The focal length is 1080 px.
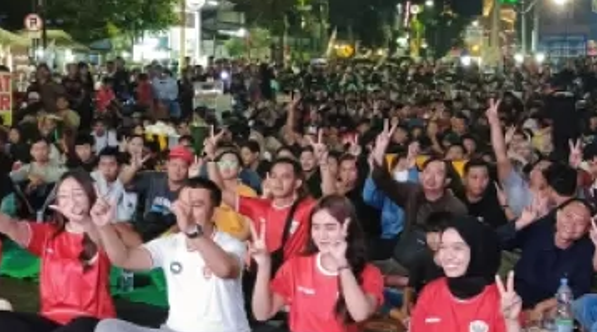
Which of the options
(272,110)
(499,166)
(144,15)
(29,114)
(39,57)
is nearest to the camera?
(499,166)

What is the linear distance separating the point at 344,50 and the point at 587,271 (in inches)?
2707

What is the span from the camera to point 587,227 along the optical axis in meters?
7.45

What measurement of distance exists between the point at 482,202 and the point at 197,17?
4400 centimetres

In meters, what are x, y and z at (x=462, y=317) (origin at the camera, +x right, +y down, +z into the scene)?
(0.80, 0.74, 5.26)

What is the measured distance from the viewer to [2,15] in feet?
135

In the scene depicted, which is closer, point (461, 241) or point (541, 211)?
point (461, 241)

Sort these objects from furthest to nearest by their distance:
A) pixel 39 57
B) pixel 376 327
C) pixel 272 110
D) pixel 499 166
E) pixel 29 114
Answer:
pixel 39 57 → pixel 272 110 → pixel 29 114 → pixel 499 166 → pixel 376 327

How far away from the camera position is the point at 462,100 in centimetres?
1898

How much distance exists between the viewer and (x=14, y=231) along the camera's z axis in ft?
21.0

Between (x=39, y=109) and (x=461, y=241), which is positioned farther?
(x=39, y=109)

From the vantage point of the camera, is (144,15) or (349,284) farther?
(144,15)

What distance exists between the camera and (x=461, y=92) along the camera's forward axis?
22096 millimetres

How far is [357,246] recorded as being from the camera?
5.59 m

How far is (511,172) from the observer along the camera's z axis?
10.1m

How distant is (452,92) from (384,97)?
2.38 metres

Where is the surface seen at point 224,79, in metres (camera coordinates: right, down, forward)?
(-1.89, -2.20, 27.48)

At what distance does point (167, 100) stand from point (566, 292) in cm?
1654

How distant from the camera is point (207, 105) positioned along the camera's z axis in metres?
21.3

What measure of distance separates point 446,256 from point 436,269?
1742mm

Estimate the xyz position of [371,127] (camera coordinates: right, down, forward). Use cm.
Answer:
(94, -49, 1401)

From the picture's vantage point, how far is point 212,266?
5797 mm

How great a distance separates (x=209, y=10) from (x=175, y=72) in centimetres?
2782
